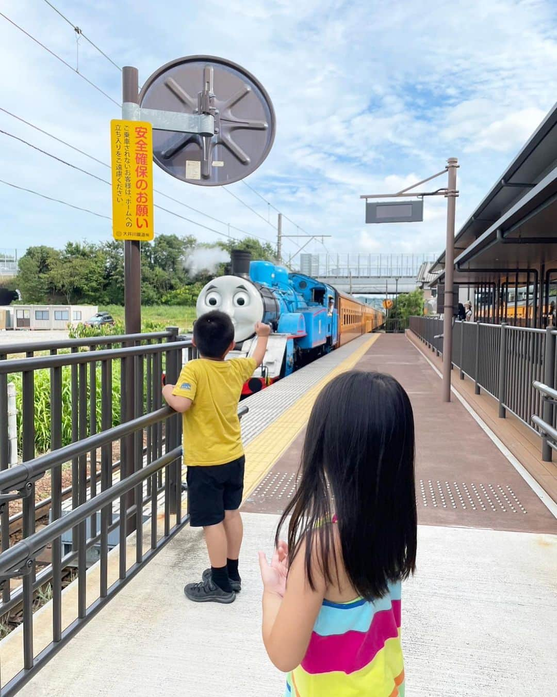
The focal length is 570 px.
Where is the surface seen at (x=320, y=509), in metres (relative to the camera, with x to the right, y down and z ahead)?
(0.09, 0.34, 1.18)

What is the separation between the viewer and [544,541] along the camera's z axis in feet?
11.4

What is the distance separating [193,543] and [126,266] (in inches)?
68.5

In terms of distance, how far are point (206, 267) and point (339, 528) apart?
51194 mm

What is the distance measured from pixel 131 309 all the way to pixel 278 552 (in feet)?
8.27

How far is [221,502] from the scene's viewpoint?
2.75m

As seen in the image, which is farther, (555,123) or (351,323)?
(351,323)

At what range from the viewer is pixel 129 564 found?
3.10m

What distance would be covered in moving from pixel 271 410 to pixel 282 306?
5.99 metres

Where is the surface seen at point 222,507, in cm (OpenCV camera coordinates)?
(-27, 77, 276)

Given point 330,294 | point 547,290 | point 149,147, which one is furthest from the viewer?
point 330,294

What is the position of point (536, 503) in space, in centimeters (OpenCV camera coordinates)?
(189, 113, 415)

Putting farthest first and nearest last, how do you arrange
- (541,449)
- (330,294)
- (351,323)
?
1. (351,323)
2. (330,294)
3. (541,449)

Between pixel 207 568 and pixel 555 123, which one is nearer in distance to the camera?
pixel 207 568

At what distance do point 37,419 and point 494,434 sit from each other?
529cm

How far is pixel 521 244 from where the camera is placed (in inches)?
356

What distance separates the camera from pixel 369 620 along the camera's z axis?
1.21m

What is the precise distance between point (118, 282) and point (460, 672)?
43803mm

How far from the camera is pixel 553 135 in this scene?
7.04 meters

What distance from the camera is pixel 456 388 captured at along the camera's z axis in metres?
10.1

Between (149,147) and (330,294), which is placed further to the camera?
(330,294)

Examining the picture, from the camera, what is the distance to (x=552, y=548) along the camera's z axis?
338cm

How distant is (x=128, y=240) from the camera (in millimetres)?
3416
